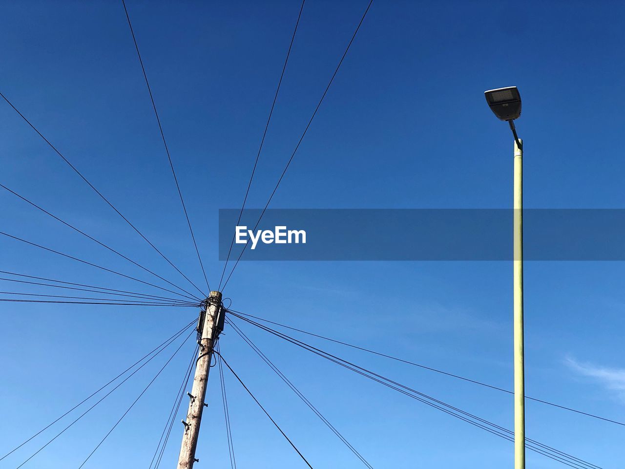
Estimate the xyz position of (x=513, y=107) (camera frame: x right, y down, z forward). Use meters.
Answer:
(2.54, -1.61, 7.98)

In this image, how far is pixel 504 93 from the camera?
7.88m

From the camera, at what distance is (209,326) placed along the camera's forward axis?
43.9ft

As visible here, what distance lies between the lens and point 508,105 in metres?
7.96

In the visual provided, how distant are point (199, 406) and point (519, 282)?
7.13 meters

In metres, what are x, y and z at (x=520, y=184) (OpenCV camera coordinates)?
(2.70, -0.64, 8.20)

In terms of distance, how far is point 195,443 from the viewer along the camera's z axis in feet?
39.5

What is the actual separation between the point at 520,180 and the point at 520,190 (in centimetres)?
16

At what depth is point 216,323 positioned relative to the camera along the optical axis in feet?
44.0

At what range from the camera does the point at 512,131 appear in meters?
8.25

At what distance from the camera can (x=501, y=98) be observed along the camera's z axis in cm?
792

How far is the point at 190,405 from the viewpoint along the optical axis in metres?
12.3

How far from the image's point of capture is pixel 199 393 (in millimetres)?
12492

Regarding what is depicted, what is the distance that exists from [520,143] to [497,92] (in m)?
0.91

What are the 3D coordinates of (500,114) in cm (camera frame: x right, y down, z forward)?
(239, -153, 805)
